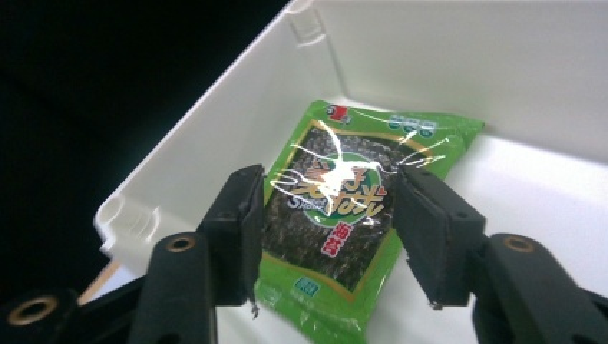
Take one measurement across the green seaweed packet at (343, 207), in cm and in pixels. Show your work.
Actual size ~ 13.7 cm
Opposite edges: (284, 315), (396, 112)
Size in pixels = sqrt((396 - 284)**2 + (315 - 112)**2) = 232 px
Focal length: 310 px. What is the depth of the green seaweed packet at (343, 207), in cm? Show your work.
Distance = focal length * actual size / size in pixels = 310 * 13.7 / 232 = 18.3 cm
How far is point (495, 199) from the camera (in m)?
0.164
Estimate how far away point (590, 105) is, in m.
0.140
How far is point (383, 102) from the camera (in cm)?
22.9
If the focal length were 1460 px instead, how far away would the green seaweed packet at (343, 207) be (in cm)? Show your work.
Distance = focal length * actual size / size in pixels = 1460 * 13.7 / 232 = 86.2 cm
